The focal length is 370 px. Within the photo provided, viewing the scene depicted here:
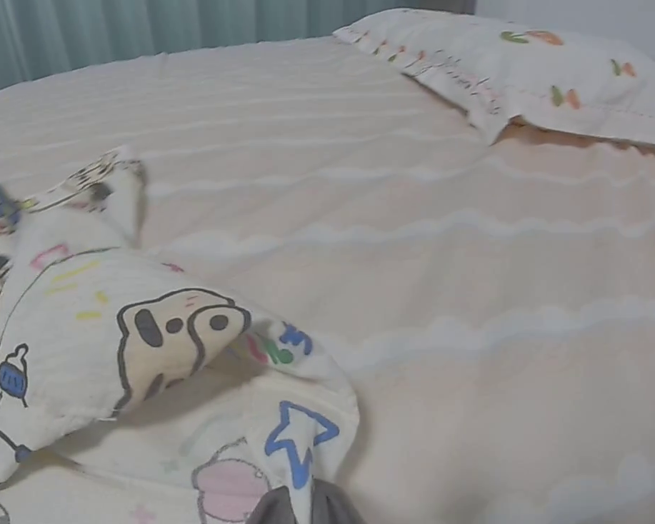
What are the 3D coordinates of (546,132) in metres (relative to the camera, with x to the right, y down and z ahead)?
(0.236, -0.142, 0.362)

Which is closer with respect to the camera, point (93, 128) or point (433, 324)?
point (433, 324)

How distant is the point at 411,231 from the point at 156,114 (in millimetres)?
360

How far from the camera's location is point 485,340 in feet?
0.48

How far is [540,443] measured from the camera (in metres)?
0.11

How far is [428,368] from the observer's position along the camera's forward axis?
0.14m

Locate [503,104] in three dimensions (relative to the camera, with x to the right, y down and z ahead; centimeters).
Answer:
(16.6, -14.9, 32.3)

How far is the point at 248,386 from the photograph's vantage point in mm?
108

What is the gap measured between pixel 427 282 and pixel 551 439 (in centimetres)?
8.8

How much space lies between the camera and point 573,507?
91 millimetres

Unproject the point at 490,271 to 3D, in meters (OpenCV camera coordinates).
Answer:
(0.083, 0.004, 0.182)

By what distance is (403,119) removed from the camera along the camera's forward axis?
1.223 feet

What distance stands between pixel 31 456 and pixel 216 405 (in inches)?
2.52

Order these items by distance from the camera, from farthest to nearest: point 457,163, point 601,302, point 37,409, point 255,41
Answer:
1. point 255,41
2. point 457,163
3. point 601,302
4. point 37,409

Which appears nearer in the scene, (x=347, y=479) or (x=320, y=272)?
(x=347, y=479)

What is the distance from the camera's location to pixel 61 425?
0.08m

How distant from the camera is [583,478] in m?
0.10

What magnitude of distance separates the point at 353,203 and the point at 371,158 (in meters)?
0.07

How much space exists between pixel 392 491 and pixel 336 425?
0.089ft

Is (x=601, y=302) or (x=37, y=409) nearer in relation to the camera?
(x=37, y=409)

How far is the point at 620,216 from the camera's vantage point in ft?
0.79

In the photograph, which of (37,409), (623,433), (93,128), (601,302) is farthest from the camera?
(93,128)

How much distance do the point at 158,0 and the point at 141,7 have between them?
6.7 centimetres
